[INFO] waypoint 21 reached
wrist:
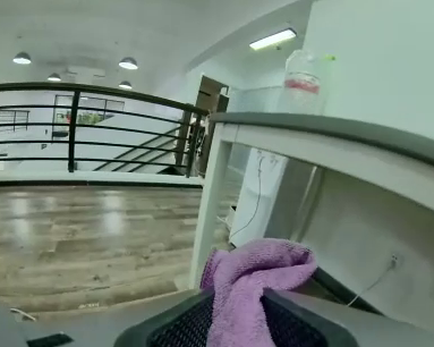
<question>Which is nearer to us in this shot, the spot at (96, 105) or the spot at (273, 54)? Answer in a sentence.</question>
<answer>That's the spot at (96, 105).</answer>
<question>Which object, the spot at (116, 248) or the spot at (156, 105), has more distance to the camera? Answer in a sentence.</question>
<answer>The spot at (156, 105) is more distant.</answer>
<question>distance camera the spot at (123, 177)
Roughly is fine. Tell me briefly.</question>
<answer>Roughly 2.0 m.</answer>
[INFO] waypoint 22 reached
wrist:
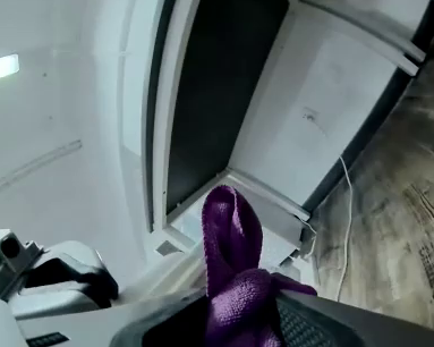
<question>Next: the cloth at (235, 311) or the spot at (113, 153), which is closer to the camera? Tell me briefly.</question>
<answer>Closer: the cloth at (235, 311)</answer>
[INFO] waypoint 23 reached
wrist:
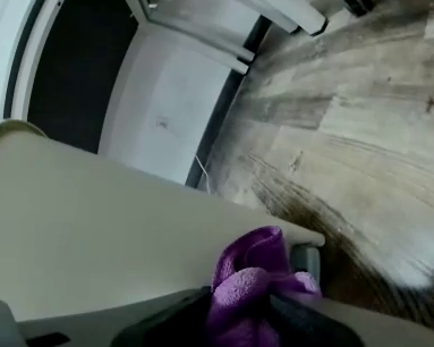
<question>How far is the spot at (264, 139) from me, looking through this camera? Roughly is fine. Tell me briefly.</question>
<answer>Somewhere near 0.5 m.</answer>
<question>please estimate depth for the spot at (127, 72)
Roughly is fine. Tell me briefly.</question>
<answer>Looks like 1.0 m.</answer>
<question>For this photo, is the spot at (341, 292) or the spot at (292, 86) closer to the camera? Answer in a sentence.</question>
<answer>The spot at (341, 292) is closest.</answer>
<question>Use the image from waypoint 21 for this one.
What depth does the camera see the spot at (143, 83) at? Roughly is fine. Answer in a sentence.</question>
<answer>It's about 4.2 m away.</answer>
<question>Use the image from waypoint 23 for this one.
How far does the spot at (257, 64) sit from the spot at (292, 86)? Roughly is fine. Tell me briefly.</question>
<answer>0.6 m or so.</answer>
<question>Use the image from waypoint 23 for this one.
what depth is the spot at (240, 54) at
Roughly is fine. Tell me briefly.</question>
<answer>1.0 m, roughly.</answer>
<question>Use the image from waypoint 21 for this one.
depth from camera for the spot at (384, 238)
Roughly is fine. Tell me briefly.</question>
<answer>Depth: 0.6 m.</answer>
